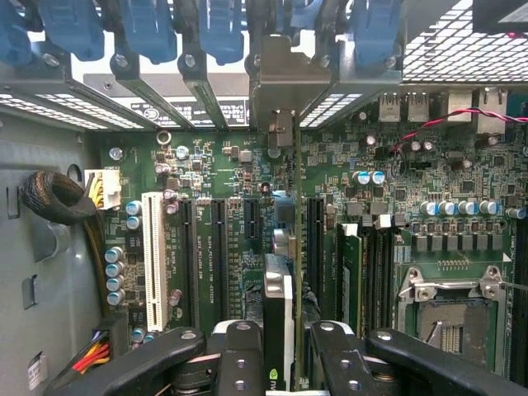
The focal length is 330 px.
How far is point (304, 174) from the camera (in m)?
0.211
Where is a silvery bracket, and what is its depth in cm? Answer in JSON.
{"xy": [289, 77], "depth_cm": 10.0}
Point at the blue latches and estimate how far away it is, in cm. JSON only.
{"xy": [139, 29], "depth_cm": 8.3}
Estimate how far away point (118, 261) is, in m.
0.207
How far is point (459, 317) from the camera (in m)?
0.221
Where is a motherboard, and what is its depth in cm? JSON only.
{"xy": [397, 164], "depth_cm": 21.2}
